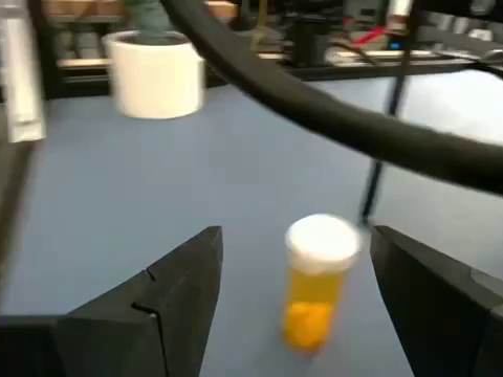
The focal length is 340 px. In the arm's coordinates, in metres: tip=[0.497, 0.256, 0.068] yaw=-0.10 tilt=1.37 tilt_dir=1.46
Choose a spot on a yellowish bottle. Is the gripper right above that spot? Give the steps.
Yellowish bottle: pixel (323, 239)
Spot straight below the gripper: (289, 371)
Offset right in the image ≈ 0.011 m
Offset up in the image ≈ 0.020 m
Image right, in the arm's axes = (cos(yaw), sin(yaw)) = (cos(-0.10), sin(-0.10)) = (0.995, -0.100)
Image up, in the arm's axes = (-sin(yaw), cos(yaw)) = (0.100, 0.995)
Move = offset right · image right + offset up · image up = 0.011 · (0.995, -0.100) + 0.020 · (0.100, 0.995) = (0.013, 0.019) m
Goal = tip + move = (0.497, 0.256) + (0.013, 0.019) = (0.510, 0.275) m
Length of the move = √(0.013² + 0.019²) = 0.023 m
Lined up (within 0.02 m)? 0.023 ≥ 0.02, so no
